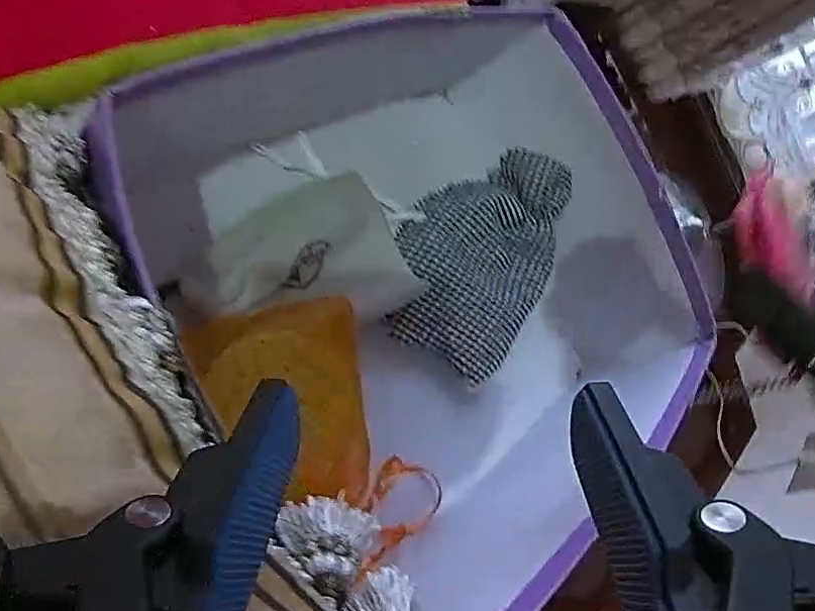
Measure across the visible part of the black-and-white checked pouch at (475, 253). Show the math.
True size ≈ 14.3 cm
Endpoints: (422, 346), (534, 151)
Size in the image = √((534 - 422)² + (346 - 151)²) = 225 px
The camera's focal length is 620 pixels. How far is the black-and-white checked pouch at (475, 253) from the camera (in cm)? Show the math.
Distance from the camera = focal length · true size / size in the image = 620 · 14.3 / 225 = 39.4 cm
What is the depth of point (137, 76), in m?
0.18
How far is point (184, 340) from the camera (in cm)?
25.7
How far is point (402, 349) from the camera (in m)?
0.35
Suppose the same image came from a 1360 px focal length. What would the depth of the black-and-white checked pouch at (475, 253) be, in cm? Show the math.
Distance from the camera = focal length · true size / size in the image = 1360 · 14.3 / 225 = 86.4 cm
